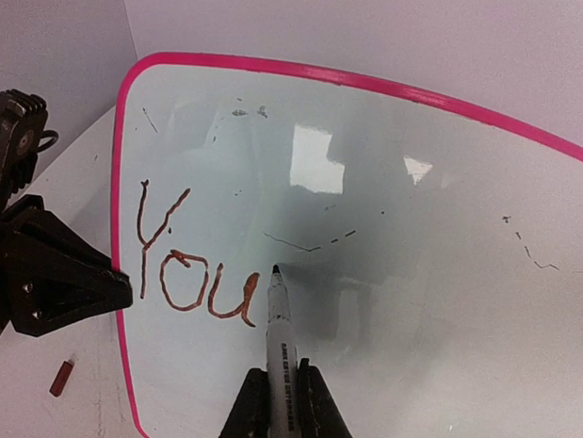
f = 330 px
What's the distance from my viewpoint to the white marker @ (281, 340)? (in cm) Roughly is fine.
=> I'd estimate 10 cm.
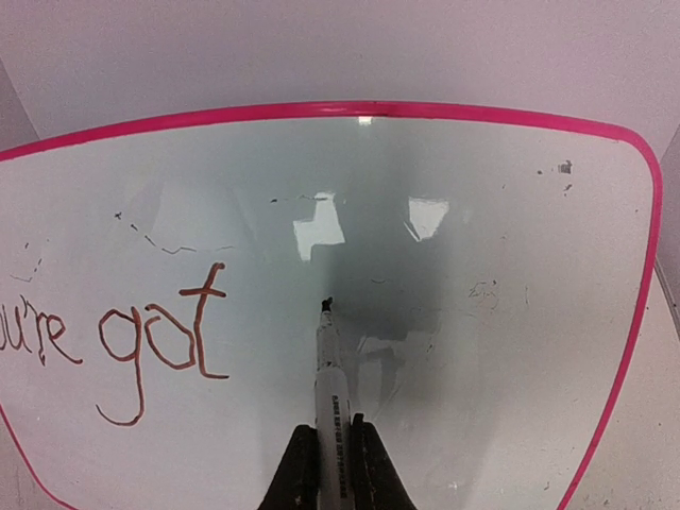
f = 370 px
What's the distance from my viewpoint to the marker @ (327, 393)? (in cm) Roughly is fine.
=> I'd estimate 10 cm.
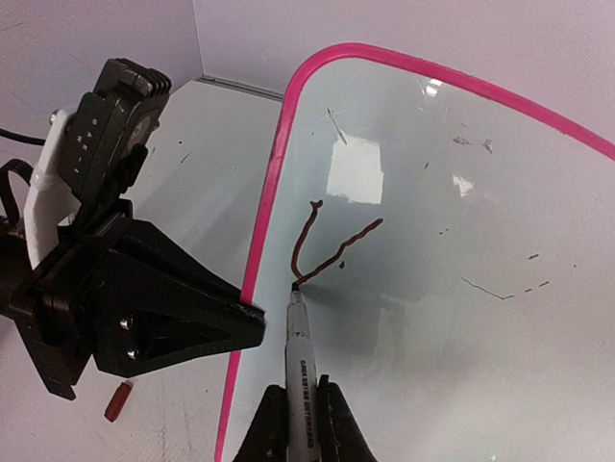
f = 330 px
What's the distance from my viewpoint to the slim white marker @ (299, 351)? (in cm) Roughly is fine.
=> I'd estimate 11 cm.
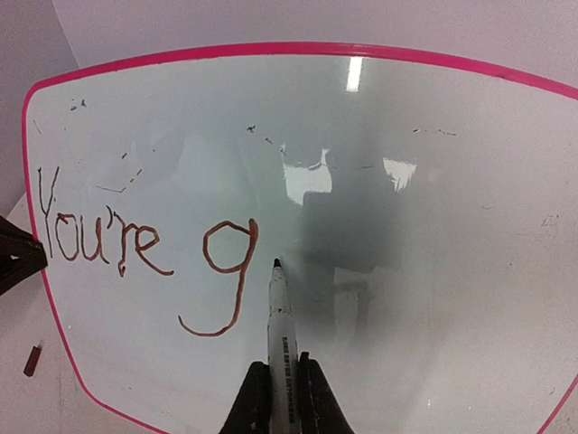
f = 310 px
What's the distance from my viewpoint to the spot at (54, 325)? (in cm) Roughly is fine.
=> I'd estimate 33 cm.
